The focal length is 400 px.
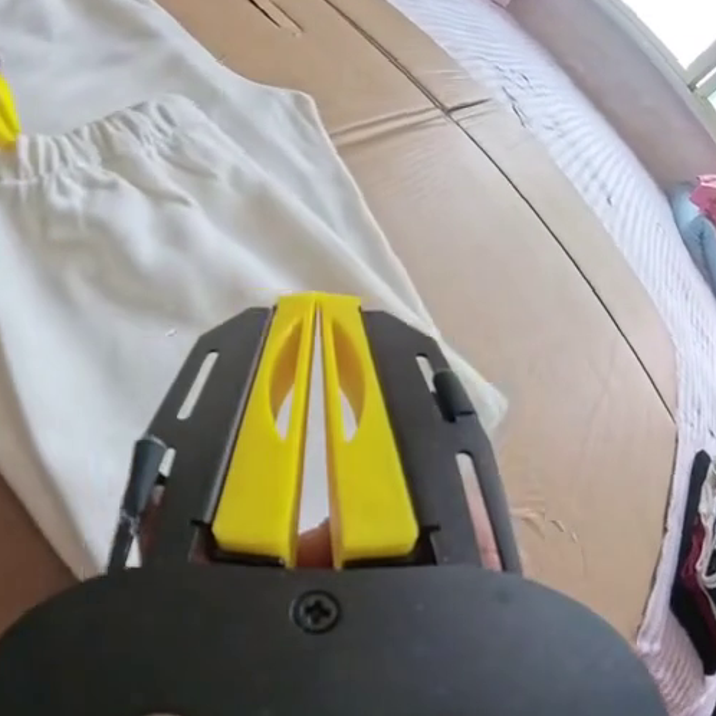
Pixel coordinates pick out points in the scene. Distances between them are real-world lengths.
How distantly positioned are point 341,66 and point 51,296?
24.82 inches

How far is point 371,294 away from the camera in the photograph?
38.2 cm

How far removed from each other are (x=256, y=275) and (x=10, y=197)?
22.1 centimetres

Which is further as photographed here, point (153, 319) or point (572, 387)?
point (572, 387)

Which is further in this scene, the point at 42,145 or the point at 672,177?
the point at 672,177

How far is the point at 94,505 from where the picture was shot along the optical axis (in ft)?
0.764

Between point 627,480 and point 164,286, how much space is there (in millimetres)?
750

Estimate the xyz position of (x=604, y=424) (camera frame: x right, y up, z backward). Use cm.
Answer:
(41.7, -12.2, -61.9)

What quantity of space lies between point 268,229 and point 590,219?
94.3 cm

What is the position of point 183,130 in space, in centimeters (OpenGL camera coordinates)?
(-15.9, 20.6, -31.0)

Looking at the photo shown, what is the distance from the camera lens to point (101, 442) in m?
0.250

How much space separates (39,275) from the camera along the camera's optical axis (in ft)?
0.808

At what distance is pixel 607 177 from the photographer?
139.7cm

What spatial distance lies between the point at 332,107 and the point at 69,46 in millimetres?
387

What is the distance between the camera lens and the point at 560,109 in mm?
1470

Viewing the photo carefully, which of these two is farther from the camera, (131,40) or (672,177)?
(672,177)

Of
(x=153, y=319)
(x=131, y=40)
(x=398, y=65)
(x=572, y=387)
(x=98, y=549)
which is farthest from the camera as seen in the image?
(x=398, y=65)

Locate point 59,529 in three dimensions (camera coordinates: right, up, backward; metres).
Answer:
(-0.194, -0.122, -0.214)

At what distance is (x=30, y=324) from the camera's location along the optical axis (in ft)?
0.784

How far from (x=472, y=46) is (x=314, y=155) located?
1311 millimetres

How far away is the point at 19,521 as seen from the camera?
21.3cm

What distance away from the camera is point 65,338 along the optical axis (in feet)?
0.835

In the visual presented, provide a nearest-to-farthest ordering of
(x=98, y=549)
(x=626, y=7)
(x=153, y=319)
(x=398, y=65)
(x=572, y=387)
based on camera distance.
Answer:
1. (x=98, y=549)
2. (x=153, y=319)
3. (x=572, y=387)
4. (x=398, y=65)
5. (x=626, y=7)
